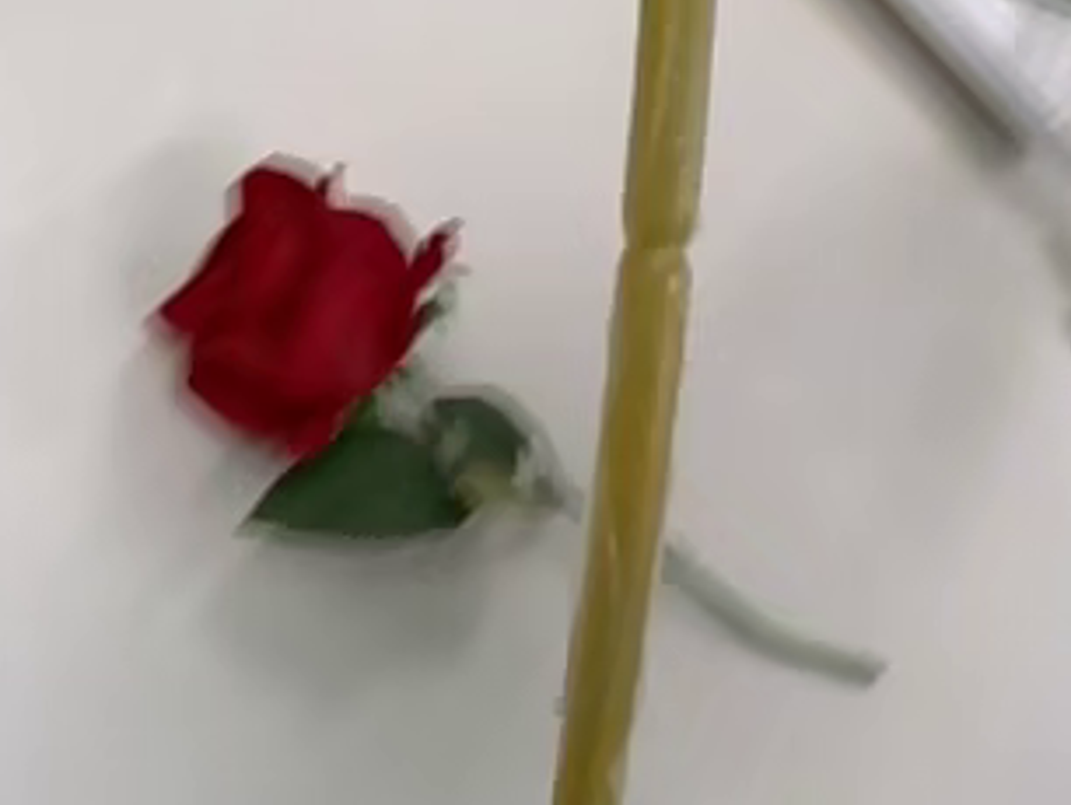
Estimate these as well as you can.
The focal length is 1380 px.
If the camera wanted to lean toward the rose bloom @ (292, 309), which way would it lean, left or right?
left

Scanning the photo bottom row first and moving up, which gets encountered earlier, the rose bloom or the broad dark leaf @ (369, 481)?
the broad dark leaf

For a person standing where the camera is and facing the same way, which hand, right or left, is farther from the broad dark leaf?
right

